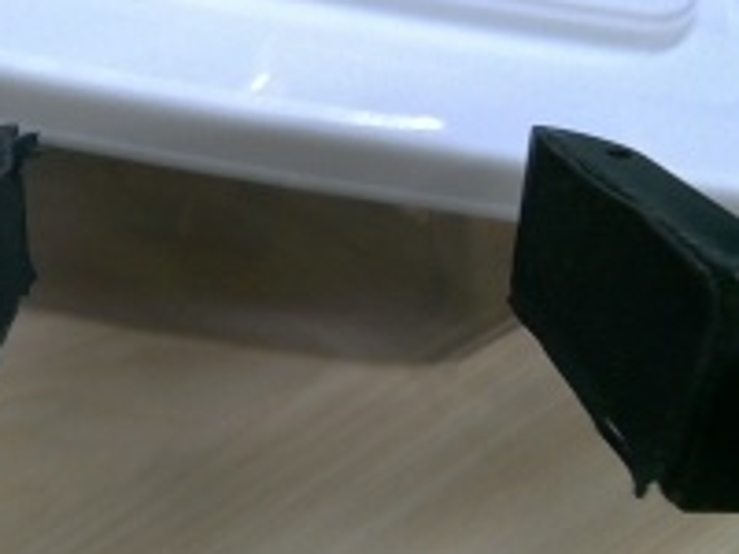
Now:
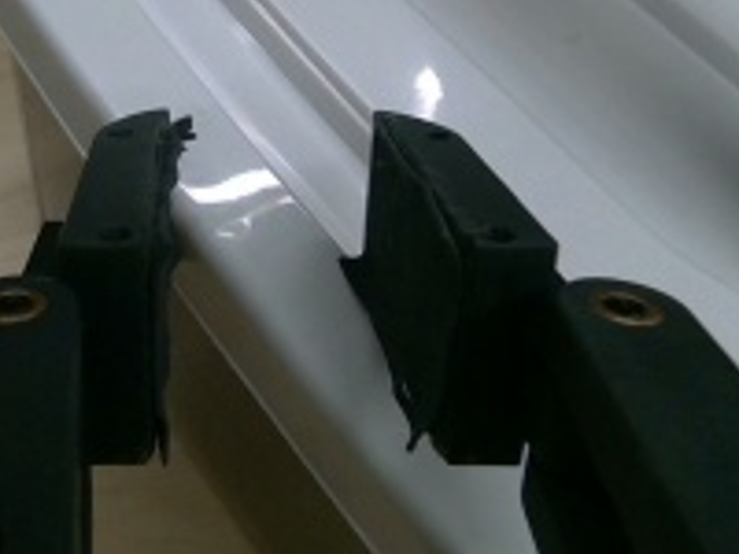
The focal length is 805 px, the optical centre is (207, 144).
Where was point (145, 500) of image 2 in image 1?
[71, 405]
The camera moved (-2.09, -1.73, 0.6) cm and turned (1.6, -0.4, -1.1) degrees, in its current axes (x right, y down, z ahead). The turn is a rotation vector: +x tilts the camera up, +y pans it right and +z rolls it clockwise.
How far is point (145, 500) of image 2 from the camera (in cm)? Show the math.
In image 1: (71, 405)
Lens distortion: small
Corrected for the turn = (71, 405) rotated by (-1.6, 0.4, 1.1) degrees = (70, 427)
Shift in x = 70 − 145 = -75 px
Pixels from centre = 70 − 207 = -137 px
Depth = (focal length × move right − pixels from centre × move ahead) ÷ shift = (805 × (-2.09) − (-137) × 0.6) ÷ (-75) = (-1682.45 − (-82.2)) ÷ (-75) = -1600.25 ÷ (-75) = 21.3 cm
